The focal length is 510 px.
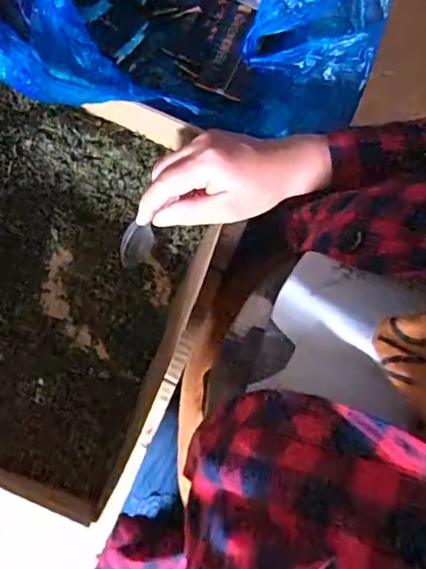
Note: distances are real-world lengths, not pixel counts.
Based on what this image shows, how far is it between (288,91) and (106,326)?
0.298m

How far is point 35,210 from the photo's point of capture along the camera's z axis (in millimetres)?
466

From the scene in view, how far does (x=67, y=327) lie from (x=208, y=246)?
0.152m

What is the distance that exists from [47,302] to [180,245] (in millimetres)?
138

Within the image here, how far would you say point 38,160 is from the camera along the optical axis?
0.453m

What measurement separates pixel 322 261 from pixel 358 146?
13.4cm

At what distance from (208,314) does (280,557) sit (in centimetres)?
29.7

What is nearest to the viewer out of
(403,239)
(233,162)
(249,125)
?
(403,239)

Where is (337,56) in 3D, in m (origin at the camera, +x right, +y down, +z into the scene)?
(0.120, -0.220, 0.483)

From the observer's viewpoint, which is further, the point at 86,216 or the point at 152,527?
the point at 152,527

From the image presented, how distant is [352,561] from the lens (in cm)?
23.6

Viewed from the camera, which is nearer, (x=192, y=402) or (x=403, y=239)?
(x=403, y=239)

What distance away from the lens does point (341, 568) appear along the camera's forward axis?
0.236m

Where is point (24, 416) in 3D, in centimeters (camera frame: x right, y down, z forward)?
(-15.4, 10.3, 42.7)

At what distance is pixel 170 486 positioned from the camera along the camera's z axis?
55.3 centimetres

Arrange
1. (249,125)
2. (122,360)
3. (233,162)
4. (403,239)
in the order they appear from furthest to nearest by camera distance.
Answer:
(249,125), (122,360), (233,162), (403,239)

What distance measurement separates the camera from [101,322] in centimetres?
49.5

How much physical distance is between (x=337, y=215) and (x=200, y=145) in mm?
115

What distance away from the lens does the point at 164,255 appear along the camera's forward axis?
504mm

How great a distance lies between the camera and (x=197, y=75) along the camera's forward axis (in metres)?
0.538

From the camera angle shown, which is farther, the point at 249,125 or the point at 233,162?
the point at 249,125

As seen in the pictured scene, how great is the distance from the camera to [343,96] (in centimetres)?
51.3

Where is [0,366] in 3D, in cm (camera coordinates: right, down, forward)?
(-17.9, 6.7, 43.1)
